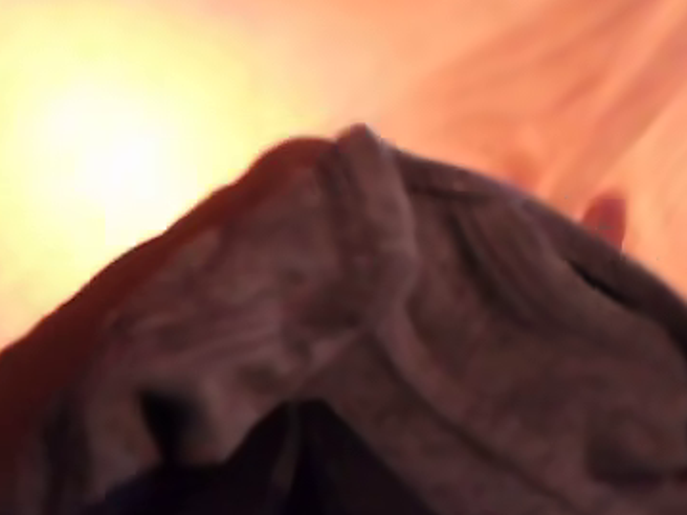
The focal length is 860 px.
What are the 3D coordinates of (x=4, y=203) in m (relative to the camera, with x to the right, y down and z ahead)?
(-0.047, -0.007, 0.118)

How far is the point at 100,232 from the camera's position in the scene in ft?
0.409

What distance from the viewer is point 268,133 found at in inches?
5.37

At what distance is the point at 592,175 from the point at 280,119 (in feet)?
0.215

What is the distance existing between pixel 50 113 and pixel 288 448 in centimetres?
5.8

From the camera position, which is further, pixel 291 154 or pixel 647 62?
pixel 647 62

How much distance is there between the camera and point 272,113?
0.449ft

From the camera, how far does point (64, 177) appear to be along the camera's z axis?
0.122m

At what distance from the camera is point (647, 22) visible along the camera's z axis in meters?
0.174

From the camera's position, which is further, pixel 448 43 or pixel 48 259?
pixel 448 43

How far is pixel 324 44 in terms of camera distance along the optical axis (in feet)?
0.462

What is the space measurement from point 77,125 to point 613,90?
4.05 inches

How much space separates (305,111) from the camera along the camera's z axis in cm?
14.0

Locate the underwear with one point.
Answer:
(410, 328)

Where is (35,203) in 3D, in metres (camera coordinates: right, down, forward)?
(-0.044, -0.008, 0.120)

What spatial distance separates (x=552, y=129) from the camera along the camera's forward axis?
0.538 feet

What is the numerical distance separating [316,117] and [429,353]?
0.045 metres
